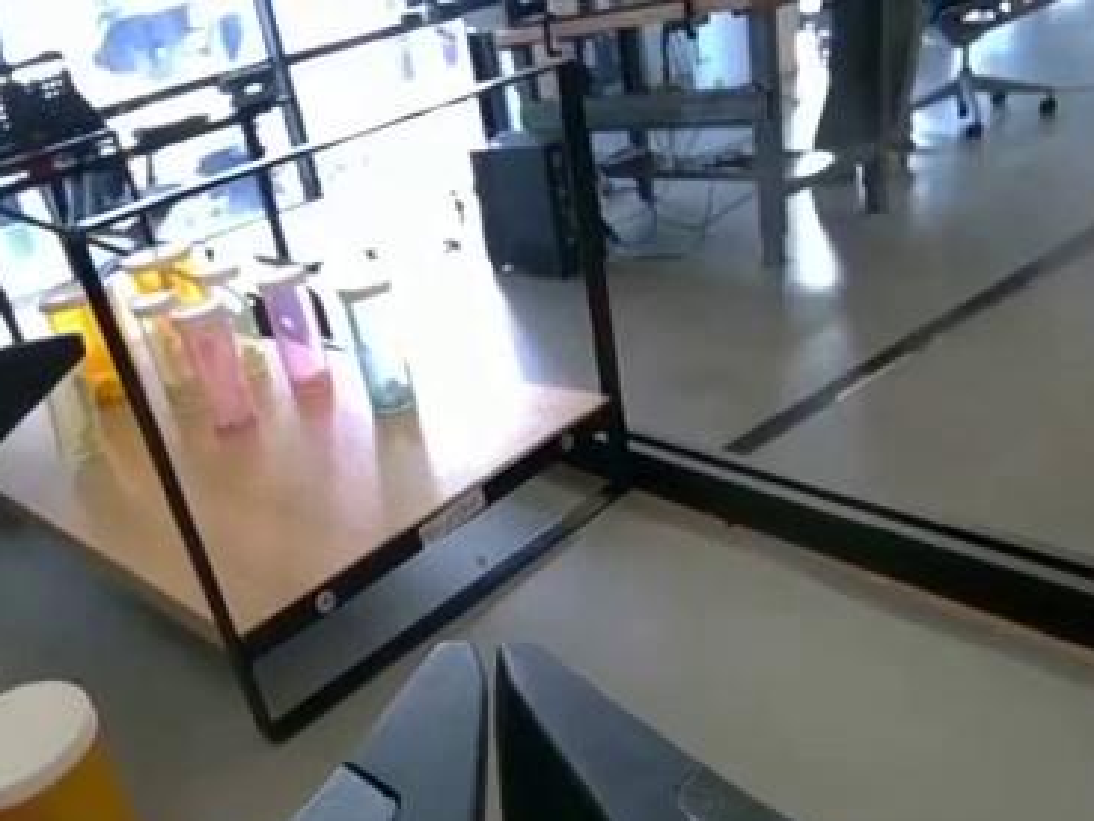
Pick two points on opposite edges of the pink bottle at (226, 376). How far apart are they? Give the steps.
Physical size ≈ 6.3 cm
Endpoints: (198, 305), (246, 424)
Size in pixels = sqrt((246 - 198)^2 + (424 - 305)^2) = 128 px
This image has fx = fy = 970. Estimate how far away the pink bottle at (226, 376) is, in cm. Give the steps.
Depth = focal length * physical size / size in pixels = 970 * 6.3 / 128 = 47.7 cm
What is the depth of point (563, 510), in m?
0.432
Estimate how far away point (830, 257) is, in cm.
291.7
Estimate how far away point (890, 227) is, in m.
3.015
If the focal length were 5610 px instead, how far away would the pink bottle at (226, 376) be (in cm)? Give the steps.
Depth = focal length * physical size / size in pixels = 5610 * 6.3 / 128 = 276.1 cm
